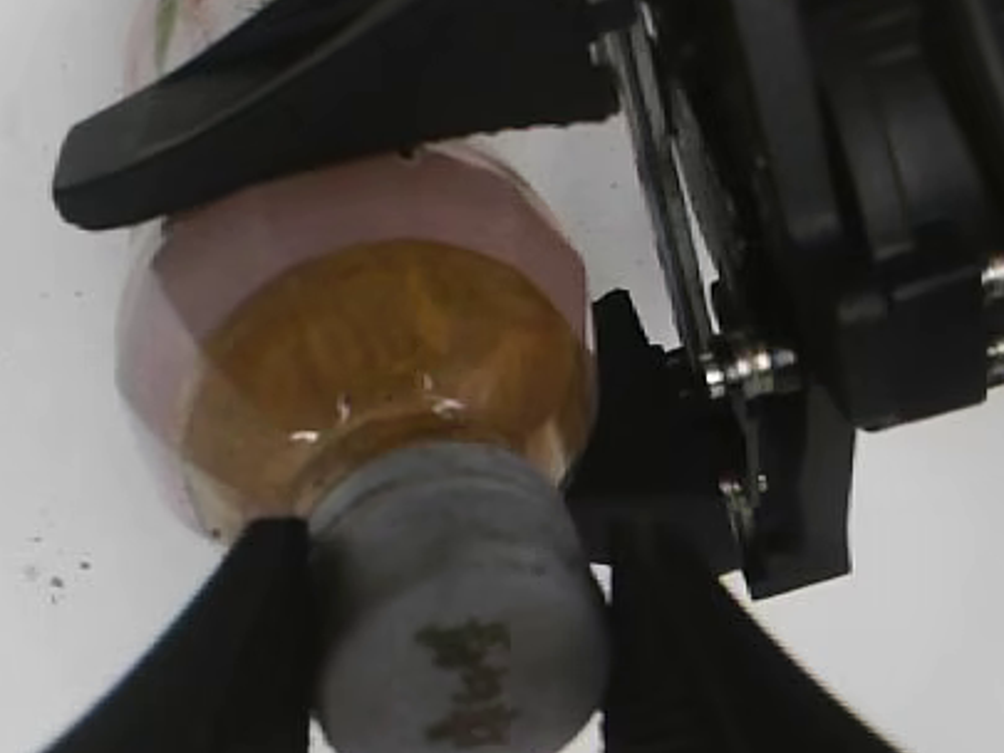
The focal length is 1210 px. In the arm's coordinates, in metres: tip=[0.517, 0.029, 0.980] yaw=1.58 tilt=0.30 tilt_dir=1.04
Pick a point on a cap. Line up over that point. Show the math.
Cap: pixel (459, 657)
Where the gripper would land: (465, 618)
Error right in the picture ≈ -0.004 m
Error up in the picture ≈ 0.007 m, after correcting for the viewing angle (in raw pixels, the point is below the landing spot)
Picture right, in the arm's axes = (cos(yaw), sin(yaw)) = (cos(1.58), sin(1.58)) = (-0.009, 1.000)
Picture up, in the arm's axes = (-sin(yaw), cos(yaw)) = (-1.000, -0.009)
Move = error right × picture right + error up × picture up = -0.004 × (-0.009, 1.000) + 0.007 × (-1.000, -0.009) = (-0.007, -0.004) m
Goal = tip + move = (0.517, 0.029) + (-0.007, -0.004) = (0.510, 0.025) m
Distance to move = √((-0.007)² + (-0.004)²) = 0.008 m
Already lined up (within 0.02 m)? 0.008 < 0.02, so yes
